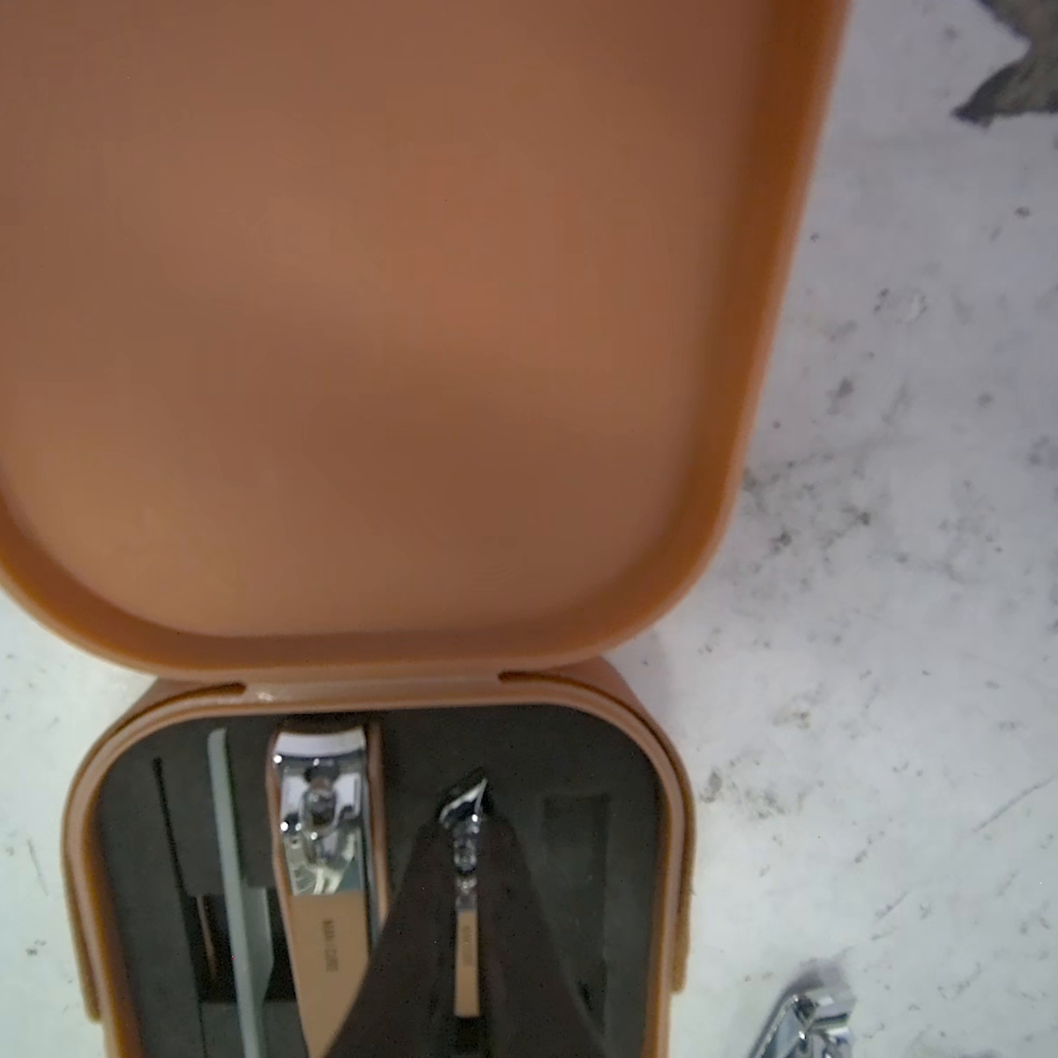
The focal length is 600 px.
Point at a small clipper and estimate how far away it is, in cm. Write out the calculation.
Pixel: (321, 762)
Edges: (280, 895), (380, 885)
Span in the image = √((380 - 280)² + (895 - 885)²) = 100 px
True span ≈ 1.7 cm
Distance from the camera = focal length · true span / span in the image = 600 · 1.7 / 100 = 10.2 cm
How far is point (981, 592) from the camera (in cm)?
12.0
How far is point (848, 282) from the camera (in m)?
0.11
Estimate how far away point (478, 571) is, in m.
0.09
